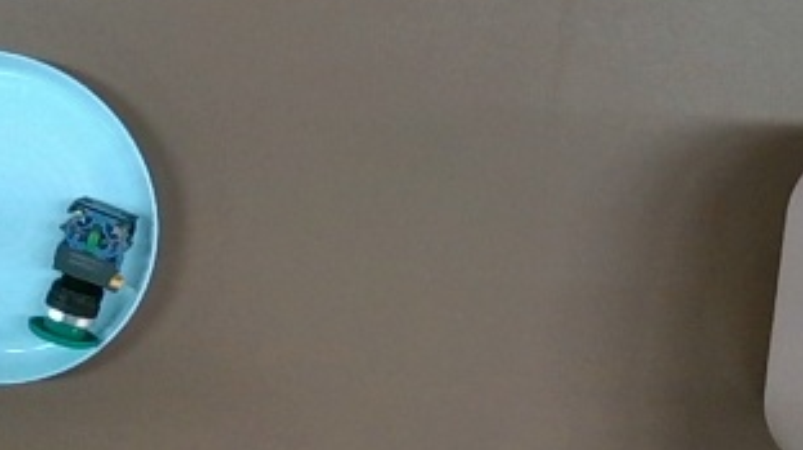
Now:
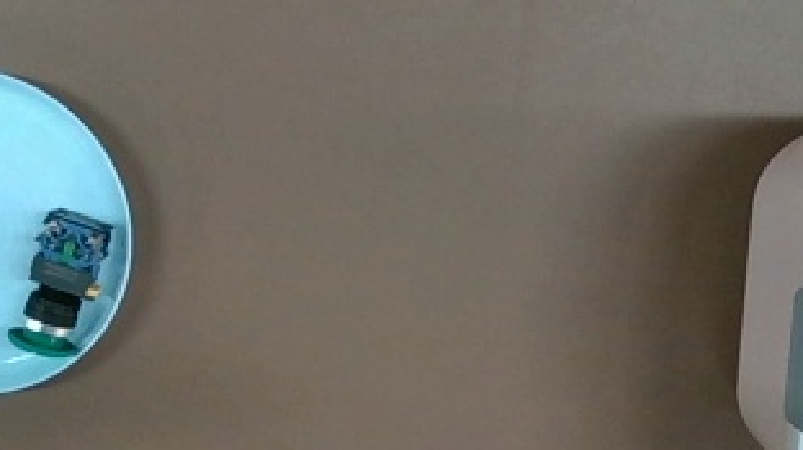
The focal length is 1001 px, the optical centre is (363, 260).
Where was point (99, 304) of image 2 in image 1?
[122, 295]
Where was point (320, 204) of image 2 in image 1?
[348, 200]
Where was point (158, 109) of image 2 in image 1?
[187, 99]
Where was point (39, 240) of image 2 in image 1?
[64, 228]
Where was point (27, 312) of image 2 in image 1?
[48, 301]
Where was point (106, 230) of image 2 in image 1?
[132, 220]
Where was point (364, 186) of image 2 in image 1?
[393, 183]
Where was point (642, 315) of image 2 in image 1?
[669, 320]
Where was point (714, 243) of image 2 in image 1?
[745, 250]
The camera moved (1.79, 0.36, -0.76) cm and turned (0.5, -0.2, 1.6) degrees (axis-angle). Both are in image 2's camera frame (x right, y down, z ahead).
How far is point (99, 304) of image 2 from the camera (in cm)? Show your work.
Same point in image 1: (122, 295)
Lens distortion: small
Without the rotation = (122, 295) rotated by (-0.5, 0.2, -1.6) degrees = (127, 310)
Shift in x = 127 − 99 = 28 px
Pixels from centre = 127 − 363 = -236 px
Depth = (focal length × move right − pixels from centre × move ahead) / shift = (1001 × 1.79 − (-236) × (-0.76)) / 28 = (1791.79 − 179.36) / 28 = 1612.43 / 28 = 57.6 cm
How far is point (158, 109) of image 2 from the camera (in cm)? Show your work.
Same point in image 1: (187, 99)
Lens distortion: small
Without the rotation = (187, 99) rotated by (-0.5, 0.2, -1.6) degrees = (187, 113)
Shift in x = 187 − 158 = 29 px
Pixels from centre = 187 − 363 = -176 px
Depth = (focal length × move right − pixels from centre × move ahead) / shift = (1001 × 1.79 − (-176) × (-0.76)) / 29 = (1791.79 − 133.76) / 29 = 1658.03 / 29 = 57.2 cm
